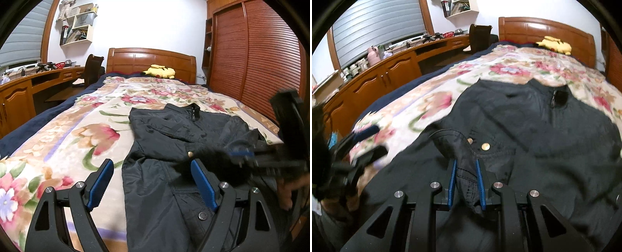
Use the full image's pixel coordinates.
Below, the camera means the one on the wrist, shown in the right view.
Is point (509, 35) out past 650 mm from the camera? Yes
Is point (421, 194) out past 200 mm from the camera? No
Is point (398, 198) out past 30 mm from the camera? Yes
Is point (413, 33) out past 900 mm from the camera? Yes
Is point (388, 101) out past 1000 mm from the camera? No
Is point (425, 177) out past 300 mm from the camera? No
